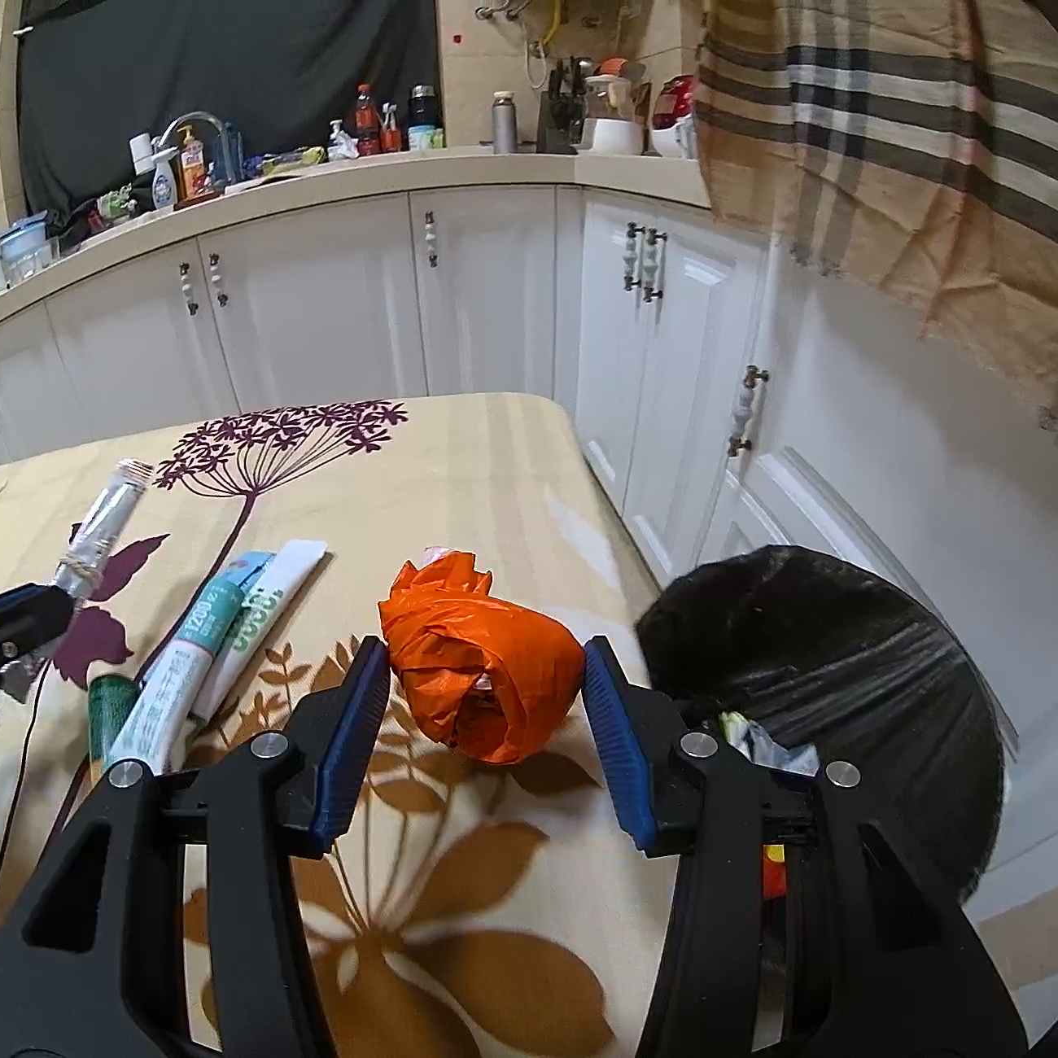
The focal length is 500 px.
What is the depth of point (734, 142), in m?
0.321
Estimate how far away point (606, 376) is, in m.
0.960
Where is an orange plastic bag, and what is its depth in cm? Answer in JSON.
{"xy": [446, 633], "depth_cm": 10.4}
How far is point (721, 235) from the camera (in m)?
0.493
